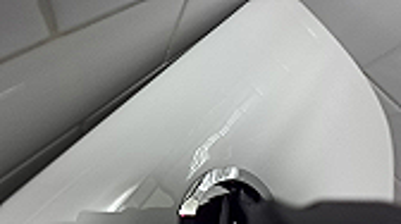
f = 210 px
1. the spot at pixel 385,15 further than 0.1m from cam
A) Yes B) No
A) Yes
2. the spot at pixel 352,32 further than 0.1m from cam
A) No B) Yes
B) Yes
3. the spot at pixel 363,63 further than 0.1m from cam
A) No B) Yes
B) Yes
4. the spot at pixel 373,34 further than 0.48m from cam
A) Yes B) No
B) No
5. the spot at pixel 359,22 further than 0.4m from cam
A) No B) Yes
A) No
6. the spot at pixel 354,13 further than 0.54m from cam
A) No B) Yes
A) No
